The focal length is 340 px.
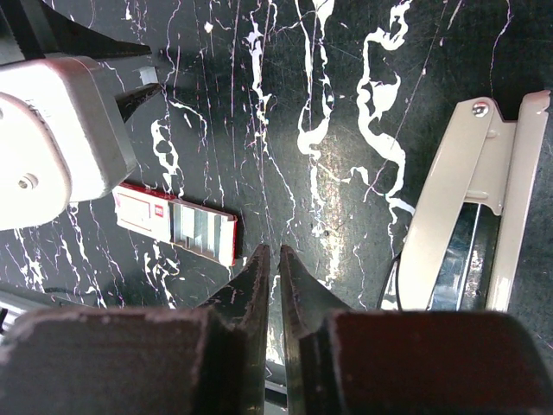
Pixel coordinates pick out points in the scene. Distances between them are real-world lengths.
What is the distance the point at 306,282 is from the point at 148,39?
23.4cm

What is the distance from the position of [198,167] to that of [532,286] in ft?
0.733

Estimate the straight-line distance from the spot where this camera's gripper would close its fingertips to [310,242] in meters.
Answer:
0.084

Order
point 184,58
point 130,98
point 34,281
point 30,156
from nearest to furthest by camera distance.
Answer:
1. point 30,156
2. point 130,98
3. point 184,58
4. point 34,281

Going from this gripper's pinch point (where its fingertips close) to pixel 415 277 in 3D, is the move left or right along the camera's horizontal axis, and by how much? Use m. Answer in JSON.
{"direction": "right", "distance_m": 0.072}

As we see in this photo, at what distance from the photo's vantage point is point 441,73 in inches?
6.53

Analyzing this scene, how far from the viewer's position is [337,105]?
19.5 centimetres

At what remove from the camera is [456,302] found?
0.172 metres

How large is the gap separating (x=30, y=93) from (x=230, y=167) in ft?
0.519

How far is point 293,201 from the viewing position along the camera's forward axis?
0.746 ft

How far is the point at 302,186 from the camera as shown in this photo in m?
0.221

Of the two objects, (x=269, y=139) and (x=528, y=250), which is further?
(x=269, y=139)

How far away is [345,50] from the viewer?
7.27 inches

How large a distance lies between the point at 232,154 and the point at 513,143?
166 mm

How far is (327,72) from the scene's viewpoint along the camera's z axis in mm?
192

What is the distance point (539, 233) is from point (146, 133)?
0.891ft

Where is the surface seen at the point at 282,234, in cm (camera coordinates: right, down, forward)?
(0.2, 1.7, 24.0)

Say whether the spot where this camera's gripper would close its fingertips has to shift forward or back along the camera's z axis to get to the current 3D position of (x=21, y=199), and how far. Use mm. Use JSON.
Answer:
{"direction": "back", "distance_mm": 49}

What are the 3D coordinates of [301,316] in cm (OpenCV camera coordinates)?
(0.5, 2.3, 7.4)

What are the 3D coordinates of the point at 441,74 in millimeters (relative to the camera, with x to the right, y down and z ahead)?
(80, -68, 166)

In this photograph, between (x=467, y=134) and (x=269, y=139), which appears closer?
(x=467, y=134)

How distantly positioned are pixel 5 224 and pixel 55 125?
0.126 feet

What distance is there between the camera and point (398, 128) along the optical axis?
18.3cm

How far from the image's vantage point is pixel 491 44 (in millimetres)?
153

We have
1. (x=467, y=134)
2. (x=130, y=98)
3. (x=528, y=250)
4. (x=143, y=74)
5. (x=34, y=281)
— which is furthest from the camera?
(x=34, y=281)

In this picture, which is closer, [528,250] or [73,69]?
[73,69]

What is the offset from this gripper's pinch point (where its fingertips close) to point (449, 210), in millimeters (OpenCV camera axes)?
(81, -20, 8)
